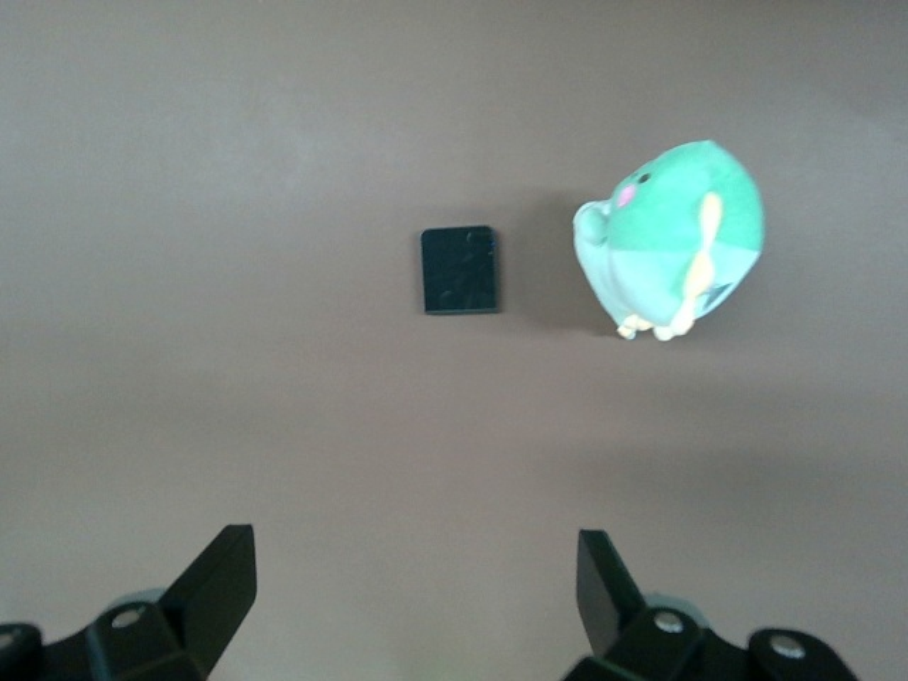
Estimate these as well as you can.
(1) Report fingertip-to-green plush dinosaur located at (667, 247) range.
Solution: About 27.7 cm
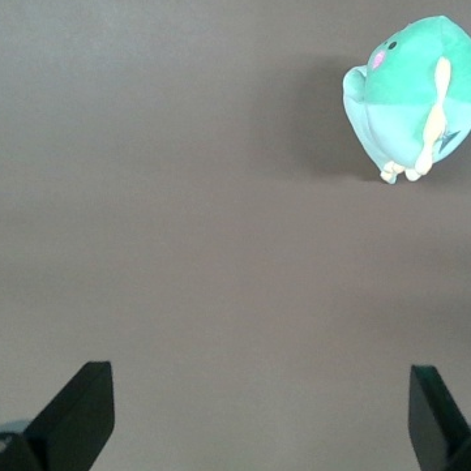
(2) Report fingertip-to-green plush dinosaur located at (414, 103) range.
Solution: About 29.5 cm
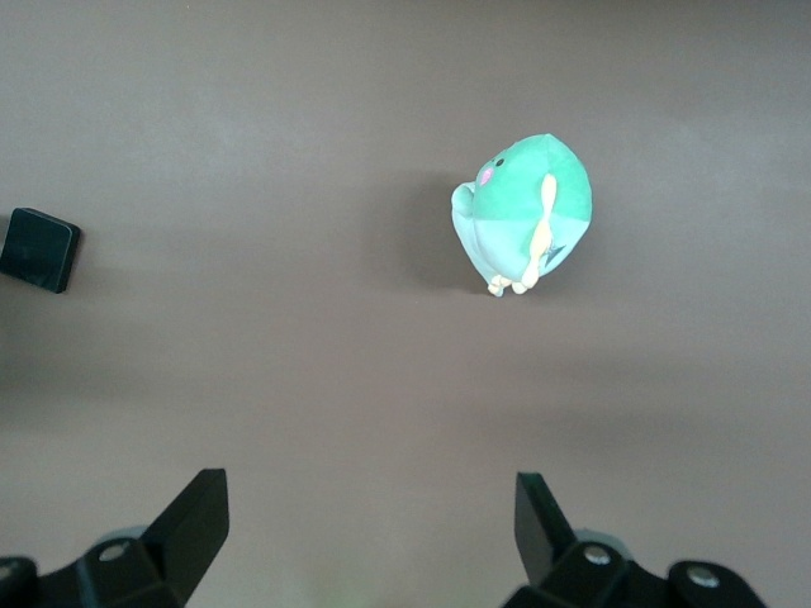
(3) Report fingertip-to-green plush dinosaur located at (522, 215) range.
Solution: About 29.6 cm
